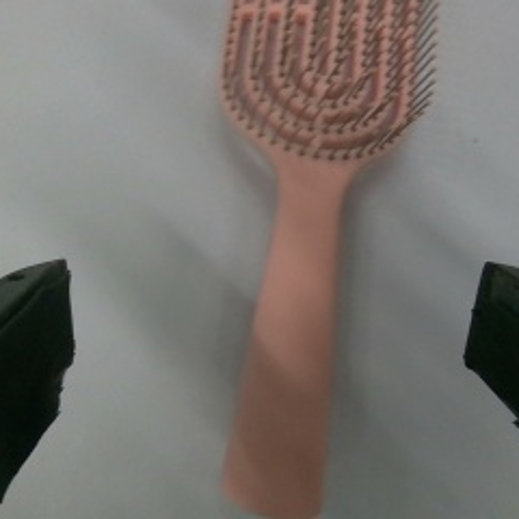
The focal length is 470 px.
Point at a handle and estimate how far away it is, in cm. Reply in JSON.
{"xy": [277, 440], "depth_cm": 13.1}
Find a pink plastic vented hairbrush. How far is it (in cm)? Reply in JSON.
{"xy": [329, 59], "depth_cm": 15.9}
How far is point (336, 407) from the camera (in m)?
0.156
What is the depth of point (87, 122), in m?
0.168
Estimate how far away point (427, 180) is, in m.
0.168
